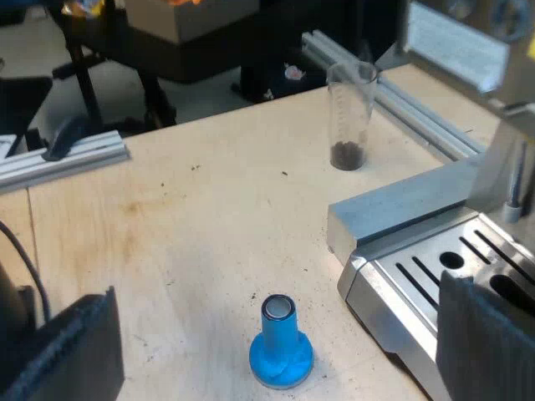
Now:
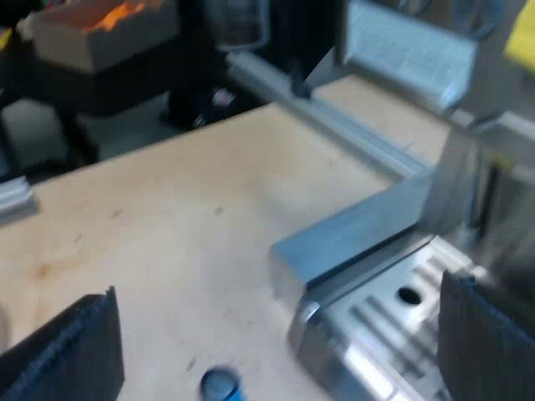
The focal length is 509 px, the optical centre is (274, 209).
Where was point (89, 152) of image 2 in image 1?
[168, 115]
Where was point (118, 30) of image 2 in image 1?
[204, 4]
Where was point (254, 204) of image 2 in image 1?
[317, 171]
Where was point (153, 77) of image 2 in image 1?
[232, 49]
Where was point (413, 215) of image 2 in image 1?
[464, 192]
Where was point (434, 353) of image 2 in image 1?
hidden
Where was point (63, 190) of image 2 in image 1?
[153, 145]
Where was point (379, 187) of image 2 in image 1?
[433, 165]
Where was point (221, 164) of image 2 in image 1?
[290, 133]
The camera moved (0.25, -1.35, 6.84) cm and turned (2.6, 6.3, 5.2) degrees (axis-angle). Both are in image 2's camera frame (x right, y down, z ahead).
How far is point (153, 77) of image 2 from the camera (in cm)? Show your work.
Match in image 1: (232, 49)
Lens distortion: small
Corrected for the turn = (232, 49) rotated by (-2.6, -6.3, -5.2) degrees = (162, 79)
Parallax in x = 162 − 153 = 9 px, too small to triangulate
Estimated depth ≈ 96.7 cm
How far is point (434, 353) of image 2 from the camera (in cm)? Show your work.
Match in image 1: hidden, so can't triangulate
Estimated depth ≈ 32.8 cm
